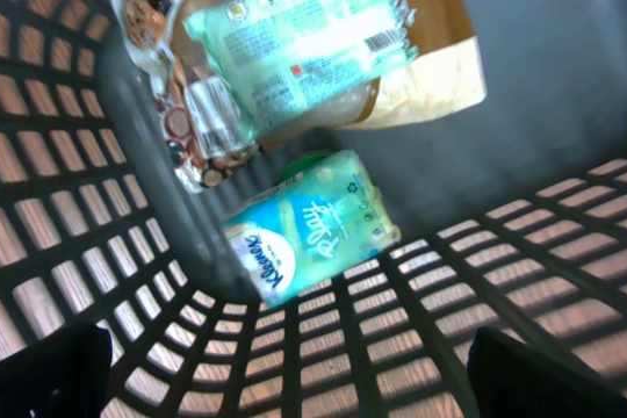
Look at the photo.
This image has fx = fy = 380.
Question: Would the claim 'the green-white packet at x=293, y=50 sits to the left of the barcode strip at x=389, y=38 from the camera's view' be accurate?
Answer: yes

Question: Which of the barcode strip or the green-white packet at x=293, y=50 does not have the other one to its right, from the camera's view?
Answer: the barcode strip

